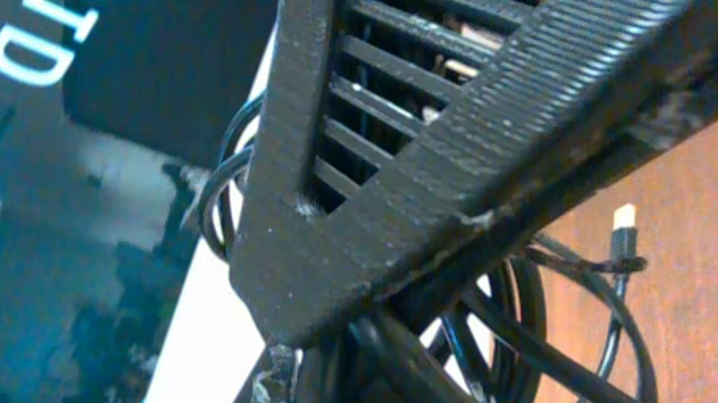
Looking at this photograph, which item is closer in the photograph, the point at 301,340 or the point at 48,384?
the point at 301,340

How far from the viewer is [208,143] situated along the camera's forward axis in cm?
66.0

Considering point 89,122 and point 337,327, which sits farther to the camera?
point 89,122

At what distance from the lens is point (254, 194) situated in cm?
6.7

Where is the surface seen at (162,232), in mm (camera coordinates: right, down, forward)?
(-230, 36, 596)

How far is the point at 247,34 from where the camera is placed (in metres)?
0.748

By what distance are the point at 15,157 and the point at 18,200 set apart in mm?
51

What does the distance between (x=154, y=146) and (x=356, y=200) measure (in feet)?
2.052

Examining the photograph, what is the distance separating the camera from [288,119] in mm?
64

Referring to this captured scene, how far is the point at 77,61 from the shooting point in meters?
0.616

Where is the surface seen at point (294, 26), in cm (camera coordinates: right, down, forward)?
(-0.8, -2.2, 6.3)

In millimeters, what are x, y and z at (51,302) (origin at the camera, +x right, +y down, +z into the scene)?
(-318, 104, 521)

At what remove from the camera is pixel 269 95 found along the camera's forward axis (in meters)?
0.067

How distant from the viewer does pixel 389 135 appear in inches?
2.43

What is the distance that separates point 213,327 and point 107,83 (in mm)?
334

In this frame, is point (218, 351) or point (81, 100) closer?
point (218, 351)

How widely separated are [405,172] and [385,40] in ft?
0.061

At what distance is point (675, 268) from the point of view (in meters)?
0.507

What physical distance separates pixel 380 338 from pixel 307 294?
0.015 metres

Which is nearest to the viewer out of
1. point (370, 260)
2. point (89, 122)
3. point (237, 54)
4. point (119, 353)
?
point (370, 260)

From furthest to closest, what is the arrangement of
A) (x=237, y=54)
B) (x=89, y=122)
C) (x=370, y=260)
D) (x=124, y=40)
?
(x=237, y=54) > (x=124, y=40) > (x=89, y=122) > (x=370, y=260)

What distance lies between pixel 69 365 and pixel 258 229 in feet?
1.801

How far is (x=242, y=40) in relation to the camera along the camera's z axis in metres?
0.739
